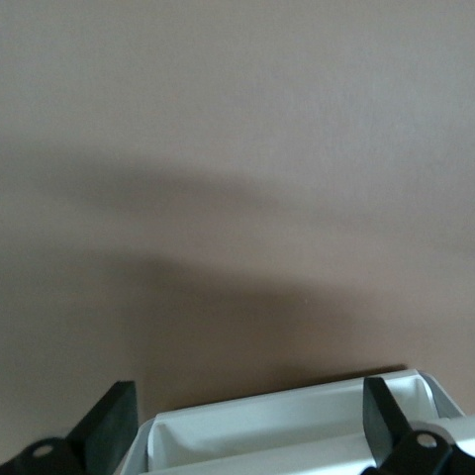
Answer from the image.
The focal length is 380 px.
If the jaws kept going straight ahead, would they pass within 50 millimeters of the drawer at (282, 426)? Answer yes or no. No.
Advance the TCP 400 millimeters along its approach direction: would it remain short of the drawer at (282, 426)? Answer yes or no. No.
